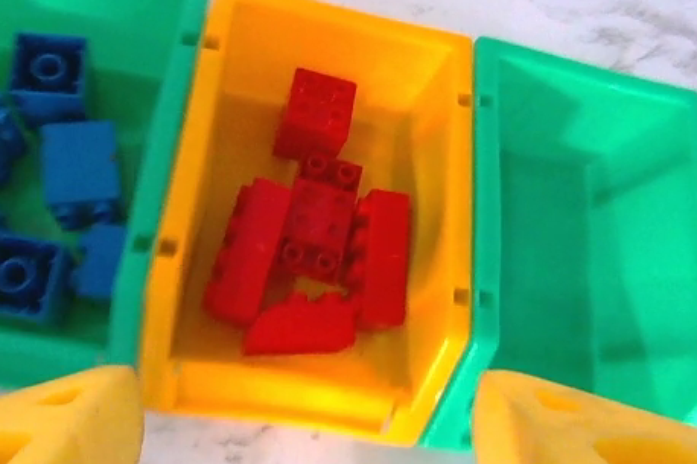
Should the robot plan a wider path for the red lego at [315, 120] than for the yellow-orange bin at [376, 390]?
no
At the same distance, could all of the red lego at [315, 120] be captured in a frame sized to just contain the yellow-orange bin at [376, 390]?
yes
